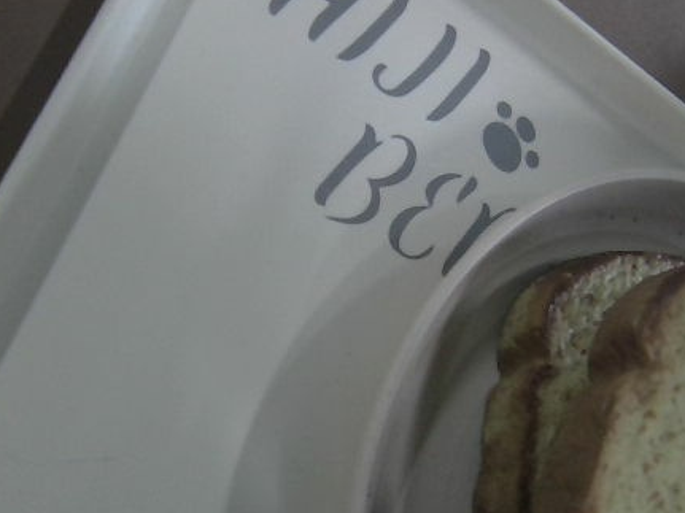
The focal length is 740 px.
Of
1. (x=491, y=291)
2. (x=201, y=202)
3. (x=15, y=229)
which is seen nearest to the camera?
(x=15, y=229)

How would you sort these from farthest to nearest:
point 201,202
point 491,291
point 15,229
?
point 491,291, point 201,202, point 15,229

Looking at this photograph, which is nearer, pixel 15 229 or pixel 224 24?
pixel 15 229

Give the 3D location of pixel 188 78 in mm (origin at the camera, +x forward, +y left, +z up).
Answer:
(177, 36, 42)

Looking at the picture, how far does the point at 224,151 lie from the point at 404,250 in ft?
0.175

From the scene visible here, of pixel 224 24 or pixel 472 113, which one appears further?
pixel 472 113

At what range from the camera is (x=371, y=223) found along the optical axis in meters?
0.194

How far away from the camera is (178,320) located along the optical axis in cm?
16.9

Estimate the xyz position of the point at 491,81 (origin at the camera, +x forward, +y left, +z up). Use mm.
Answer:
(217, -43, 50)

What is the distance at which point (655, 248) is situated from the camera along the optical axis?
0.230m

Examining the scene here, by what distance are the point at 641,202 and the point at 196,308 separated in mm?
139

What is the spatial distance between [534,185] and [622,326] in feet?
0.232

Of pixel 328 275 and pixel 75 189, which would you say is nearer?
pixel 75 189

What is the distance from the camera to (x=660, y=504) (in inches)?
5.80

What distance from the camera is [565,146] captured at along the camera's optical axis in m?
0.226

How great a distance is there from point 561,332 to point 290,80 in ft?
0.304

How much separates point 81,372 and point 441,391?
88mm

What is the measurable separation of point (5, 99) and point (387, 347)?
4.16 inches

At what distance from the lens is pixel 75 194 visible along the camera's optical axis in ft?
0.531

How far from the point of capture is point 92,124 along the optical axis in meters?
0.165

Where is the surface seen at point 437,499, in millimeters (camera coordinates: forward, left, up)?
(185, -24, -62)

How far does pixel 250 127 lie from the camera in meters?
0.183

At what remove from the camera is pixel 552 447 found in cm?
16.9
